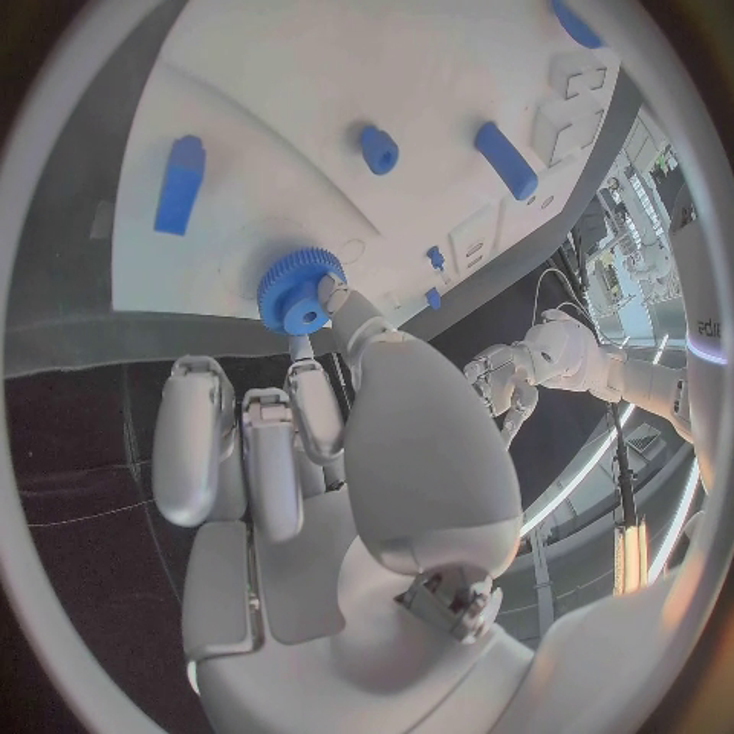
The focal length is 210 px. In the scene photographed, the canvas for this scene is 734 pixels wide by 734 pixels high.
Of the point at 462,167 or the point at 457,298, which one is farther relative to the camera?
the point at 457,298

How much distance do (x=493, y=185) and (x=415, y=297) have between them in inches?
6.83

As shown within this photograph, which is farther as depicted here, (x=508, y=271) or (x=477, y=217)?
(x=508, y=271)

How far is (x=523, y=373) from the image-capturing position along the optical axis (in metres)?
0.26

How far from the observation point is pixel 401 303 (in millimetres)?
292

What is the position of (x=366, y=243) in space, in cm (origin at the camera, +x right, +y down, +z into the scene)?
(0.6, -7.6, 14.9)

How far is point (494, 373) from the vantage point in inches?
10.49

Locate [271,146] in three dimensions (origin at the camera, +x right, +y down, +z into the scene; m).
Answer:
(-0.036, -0.073, 0.062)

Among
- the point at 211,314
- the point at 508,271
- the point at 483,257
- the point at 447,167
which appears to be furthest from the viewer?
the point at 508,271

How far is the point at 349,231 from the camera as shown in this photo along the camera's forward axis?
0.429 ft

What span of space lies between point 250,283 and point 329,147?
0.302 ft

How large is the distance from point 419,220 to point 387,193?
46mm

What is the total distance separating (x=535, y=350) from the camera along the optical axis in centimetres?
24.7

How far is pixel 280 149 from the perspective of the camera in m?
0.07

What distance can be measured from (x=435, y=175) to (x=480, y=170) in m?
0.04

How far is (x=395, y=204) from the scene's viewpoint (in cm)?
11.0

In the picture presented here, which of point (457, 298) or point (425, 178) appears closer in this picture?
point (425, 178)

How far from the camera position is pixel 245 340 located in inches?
7.55

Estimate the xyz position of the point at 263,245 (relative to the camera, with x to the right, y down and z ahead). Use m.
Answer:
(-0.057, -0.058, 0.107)

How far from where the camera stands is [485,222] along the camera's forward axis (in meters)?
0.17

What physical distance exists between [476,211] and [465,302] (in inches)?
13.69

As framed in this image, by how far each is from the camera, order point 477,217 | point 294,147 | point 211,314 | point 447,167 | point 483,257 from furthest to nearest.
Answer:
point 483,257, point 477,217, point 211,314, point 447,167, point 294,147
